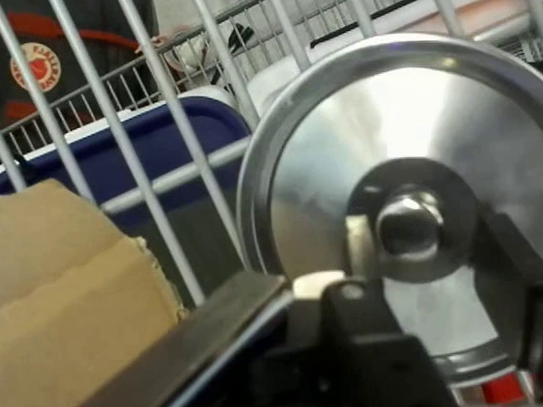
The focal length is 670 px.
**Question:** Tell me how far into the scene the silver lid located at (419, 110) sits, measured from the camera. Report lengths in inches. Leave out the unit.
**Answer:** 6.8

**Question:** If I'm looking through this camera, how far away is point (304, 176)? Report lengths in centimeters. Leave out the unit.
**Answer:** 18.3

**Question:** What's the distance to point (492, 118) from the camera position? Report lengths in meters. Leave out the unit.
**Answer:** 0.170

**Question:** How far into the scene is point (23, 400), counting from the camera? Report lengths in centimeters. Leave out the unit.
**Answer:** 17.5

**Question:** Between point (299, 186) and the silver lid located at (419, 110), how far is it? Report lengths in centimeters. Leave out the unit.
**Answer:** 3.8

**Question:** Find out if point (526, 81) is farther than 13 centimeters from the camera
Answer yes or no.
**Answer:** yes

